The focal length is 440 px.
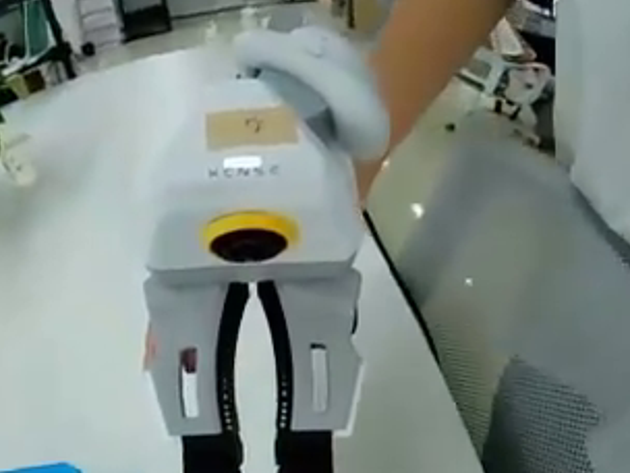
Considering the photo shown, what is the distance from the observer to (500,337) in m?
0.33

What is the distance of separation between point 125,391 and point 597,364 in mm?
357

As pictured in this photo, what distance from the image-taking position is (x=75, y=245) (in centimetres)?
48.7

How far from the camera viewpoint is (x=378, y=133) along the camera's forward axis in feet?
0.45

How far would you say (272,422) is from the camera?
0.29 meters

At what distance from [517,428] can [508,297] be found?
0.335 ft

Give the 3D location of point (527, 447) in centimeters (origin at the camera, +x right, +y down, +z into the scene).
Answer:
(16.0, 14.1, 26.5)

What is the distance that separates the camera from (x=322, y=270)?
0.17 meters

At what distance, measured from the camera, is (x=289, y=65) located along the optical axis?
0.13 m

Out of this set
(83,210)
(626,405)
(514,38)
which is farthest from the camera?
(514,38)

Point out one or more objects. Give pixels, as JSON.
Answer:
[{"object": "mesh chair", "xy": [568, 461]}]

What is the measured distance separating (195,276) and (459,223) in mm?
272

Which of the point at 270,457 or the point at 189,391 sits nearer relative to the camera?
the point at 189,391

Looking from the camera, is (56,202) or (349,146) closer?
(349,146)

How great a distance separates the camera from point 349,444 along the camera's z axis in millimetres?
271

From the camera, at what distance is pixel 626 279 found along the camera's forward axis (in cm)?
23.7

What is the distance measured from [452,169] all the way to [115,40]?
22.916 ft

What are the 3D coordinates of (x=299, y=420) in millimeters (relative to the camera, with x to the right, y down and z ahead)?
(-5, 67, 151)
